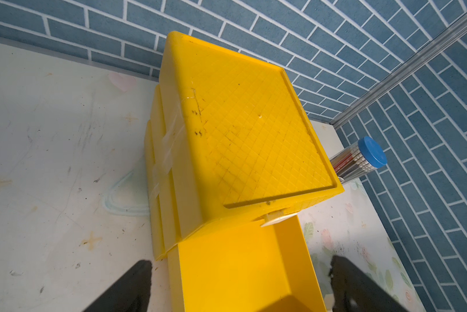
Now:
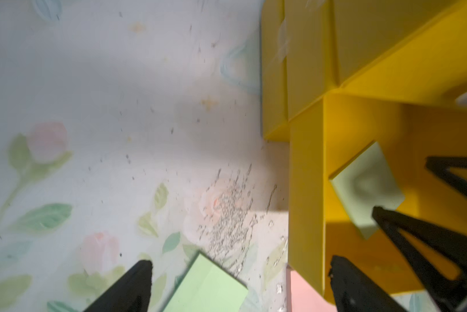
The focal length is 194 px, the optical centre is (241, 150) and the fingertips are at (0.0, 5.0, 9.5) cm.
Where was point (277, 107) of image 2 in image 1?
[159, 236]
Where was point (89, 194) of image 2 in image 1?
out of view
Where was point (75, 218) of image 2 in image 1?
out of view
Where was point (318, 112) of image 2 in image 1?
[175, 257]
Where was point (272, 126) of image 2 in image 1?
[158, 252]
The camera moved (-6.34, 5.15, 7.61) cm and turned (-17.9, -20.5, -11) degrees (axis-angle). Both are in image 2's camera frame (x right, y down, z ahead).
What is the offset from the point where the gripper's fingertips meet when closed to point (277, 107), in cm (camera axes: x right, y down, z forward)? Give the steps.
Same point in image 1: (159, 236)
Lens distortion: small, but non-square pixels can throw off triangulation
Depth ≈ 23.1 cm
Right of the camera ≈ 4.4 cm
Down from the camera ≈ -4.8 cm
From the fingertips = (right, down, depth) - fingertips = (4.4, -4.8, 23.1) - (0.0, 5.0, 9.5) = (4.4, -9.8, 13.6) cm
Would the fingertips close on that exact spot? no
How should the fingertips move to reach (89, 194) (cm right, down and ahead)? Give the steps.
Same point in image 1: out of view, so can't triangulate
Depth ≈ 22.3 cm
Right of the camera ≈ -17.5 cm
Down from the camera ≈ 4.6 cm
From the fingertips = (right, down, depth) - fingertips = (-17.5, 4.6, 22.3) - (0.0, 5.0, 9.5) = (-17.5, -0.4, 12.8) cm
Would the fingertips close on that exact spot? no
